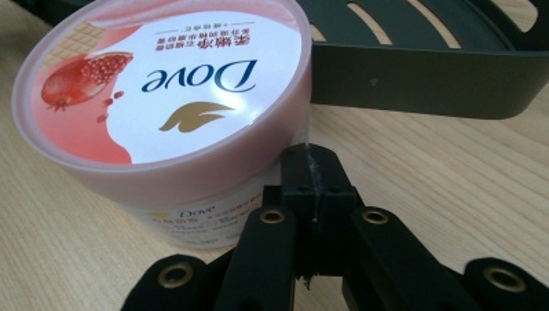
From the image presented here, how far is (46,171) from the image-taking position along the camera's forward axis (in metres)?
0.164

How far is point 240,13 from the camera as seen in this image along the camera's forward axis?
10.1 centimetres

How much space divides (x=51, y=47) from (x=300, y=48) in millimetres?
85

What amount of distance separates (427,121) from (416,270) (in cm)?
12.7

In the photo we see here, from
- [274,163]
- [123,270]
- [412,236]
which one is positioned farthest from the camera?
[123,270]

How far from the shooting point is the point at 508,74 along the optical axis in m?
0.133

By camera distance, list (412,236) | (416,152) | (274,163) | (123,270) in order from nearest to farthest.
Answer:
(412,236)
(274,163)
(123,270)
(416,152)

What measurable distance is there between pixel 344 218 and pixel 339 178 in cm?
1.1

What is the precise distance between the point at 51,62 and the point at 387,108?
0.149 m

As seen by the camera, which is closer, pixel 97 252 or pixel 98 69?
pixel 98 69

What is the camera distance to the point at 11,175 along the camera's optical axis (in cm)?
16.4

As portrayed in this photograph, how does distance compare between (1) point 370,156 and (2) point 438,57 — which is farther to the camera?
(1) point 370,156

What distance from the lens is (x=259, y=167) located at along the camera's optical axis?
0.080 metres

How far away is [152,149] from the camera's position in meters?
0.076

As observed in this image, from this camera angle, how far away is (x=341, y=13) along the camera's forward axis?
219mm

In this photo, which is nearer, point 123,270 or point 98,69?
point 98,69

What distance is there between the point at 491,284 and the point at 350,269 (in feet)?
0.101

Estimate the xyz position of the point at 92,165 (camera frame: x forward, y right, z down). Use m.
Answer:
(0.075, -0.046, 0.003)

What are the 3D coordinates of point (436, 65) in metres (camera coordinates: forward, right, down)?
(0.135, 0.074, -0.041)

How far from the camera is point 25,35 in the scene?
238 mm

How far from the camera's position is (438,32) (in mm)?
196

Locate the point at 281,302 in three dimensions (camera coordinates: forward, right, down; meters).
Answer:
(0.048, 0.001, 0.024)

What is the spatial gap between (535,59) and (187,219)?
156mm
